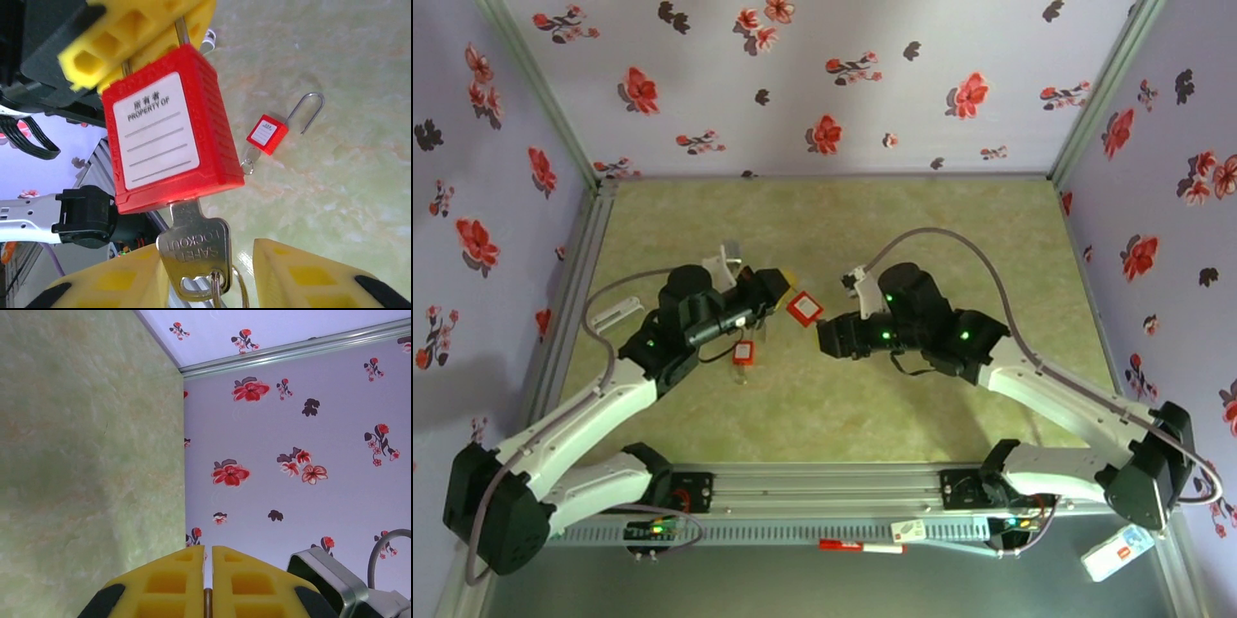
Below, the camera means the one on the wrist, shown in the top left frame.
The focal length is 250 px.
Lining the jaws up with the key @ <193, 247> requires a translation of 7 mm left and 7 mm up.
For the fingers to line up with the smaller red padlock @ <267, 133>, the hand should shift 79 mm right.
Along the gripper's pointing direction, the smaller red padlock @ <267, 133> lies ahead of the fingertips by 251 mm.
